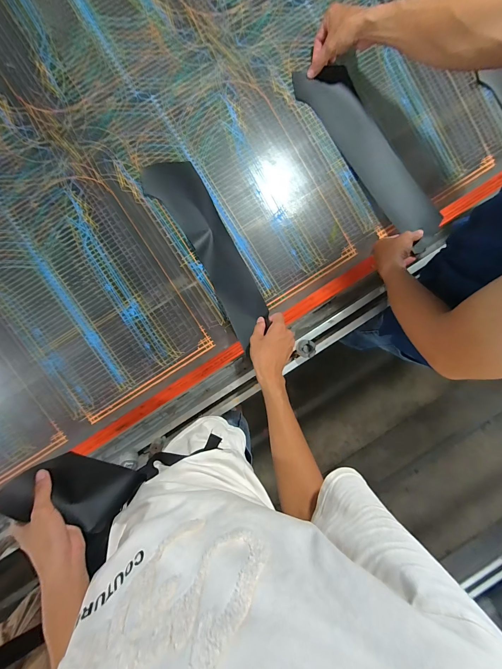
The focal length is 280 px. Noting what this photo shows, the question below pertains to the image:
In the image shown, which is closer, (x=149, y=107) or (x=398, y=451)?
(x=149, y=107)

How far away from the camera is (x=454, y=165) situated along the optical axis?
0.64 metres

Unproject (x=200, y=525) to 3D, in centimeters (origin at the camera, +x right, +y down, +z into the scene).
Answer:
(-5.9, 22.6, 32.8)

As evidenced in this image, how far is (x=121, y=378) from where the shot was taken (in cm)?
62.5

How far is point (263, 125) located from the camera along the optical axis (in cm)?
61.7

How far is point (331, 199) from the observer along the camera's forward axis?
2.064 feet

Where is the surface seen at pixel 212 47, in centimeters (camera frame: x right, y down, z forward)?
(-8.4, -62.5, 60.3)

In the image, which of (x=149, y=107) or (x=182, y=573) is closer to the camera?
(x=182, y=573)

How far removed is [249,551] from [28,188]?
78.0 cm

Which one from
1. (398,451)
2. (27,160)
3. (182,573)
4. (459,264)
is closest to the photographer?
(182,573)

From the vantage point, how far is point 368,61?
2.043 ft

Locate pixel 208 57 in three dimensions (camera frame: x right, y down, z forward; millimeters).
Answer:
(-93, -603, 603)

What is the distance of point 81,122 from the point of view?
60.0 centimetres

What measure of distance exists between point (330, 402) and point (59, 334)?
4.326 feet

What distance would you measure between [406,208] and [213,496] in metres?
0.68

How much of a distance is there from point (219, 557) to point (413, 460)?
1.57 m

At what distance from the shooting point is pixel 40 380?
615mm

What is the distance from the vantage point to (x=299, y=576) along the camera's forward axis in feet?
0.75

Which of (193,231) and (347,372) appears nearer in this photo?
(193,231)

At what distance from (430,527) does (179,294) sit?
1857 mm

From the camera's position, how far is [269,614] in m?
0.20

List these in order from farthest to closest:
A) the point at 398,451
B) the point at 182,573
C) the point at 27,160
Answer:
the point at 398,451 → the point at 27,160 → the point at 182,573

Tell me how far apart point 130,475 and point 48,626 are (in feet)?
0.61
